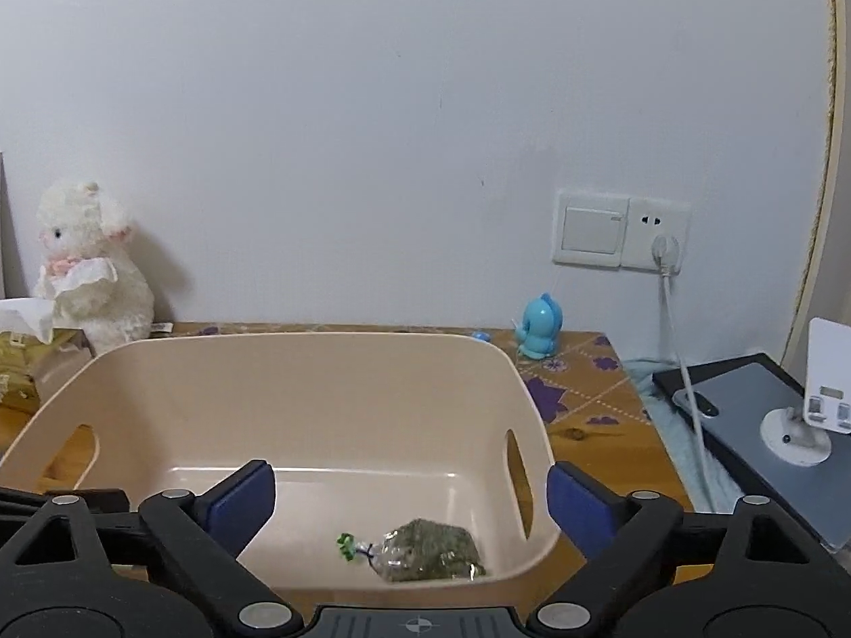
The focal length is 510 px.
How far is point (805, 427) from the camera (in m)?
0.458
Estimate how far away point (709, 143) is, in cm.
50.3
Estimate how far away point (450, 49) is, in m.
0.479
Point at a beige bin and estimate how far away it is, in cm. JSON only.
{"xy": [374, 431], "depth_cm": 37.5}
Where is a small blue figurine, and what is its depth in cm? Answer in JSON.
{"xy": [543, 317], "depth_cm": 53.5}
